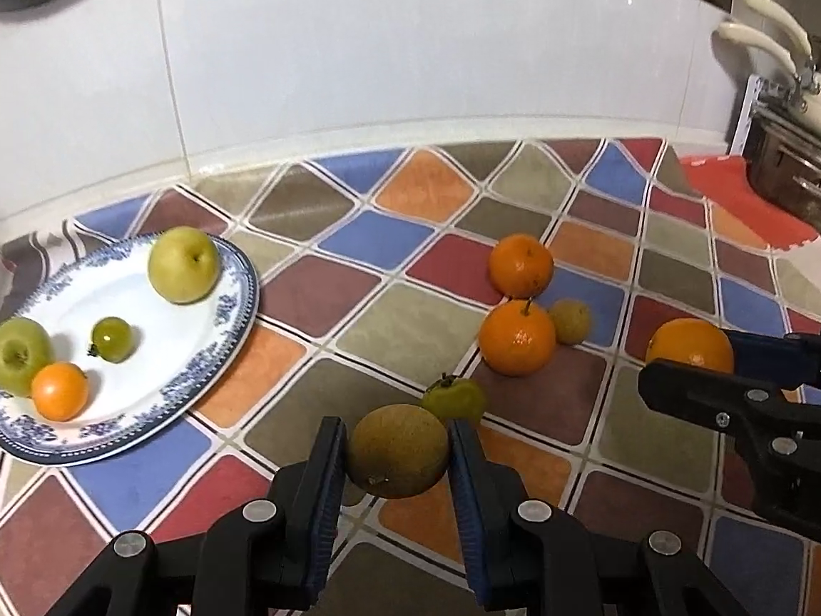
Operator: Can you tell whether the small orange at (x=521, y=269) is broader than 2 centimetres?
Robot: Yep.
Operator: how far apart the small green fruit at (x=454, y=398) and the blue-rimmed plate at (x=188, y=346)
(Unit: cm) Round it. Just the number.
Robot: 16
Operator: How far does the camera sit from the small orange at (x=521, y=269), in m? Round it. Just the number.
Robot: 0.26
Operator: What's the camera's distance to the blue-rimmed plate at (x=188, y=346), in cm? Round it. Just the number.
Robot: 24
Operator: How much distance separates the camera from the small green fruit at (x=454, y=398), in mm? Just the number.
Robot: 193
